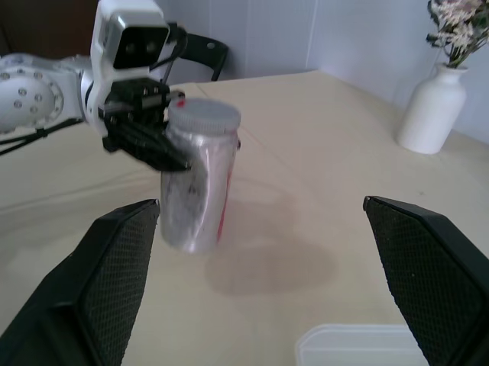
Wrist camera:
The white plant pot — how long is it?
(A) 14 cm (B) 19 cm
A
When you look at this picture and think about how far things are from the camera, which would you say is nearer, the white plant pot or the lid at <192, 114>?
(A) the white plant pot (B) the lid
B
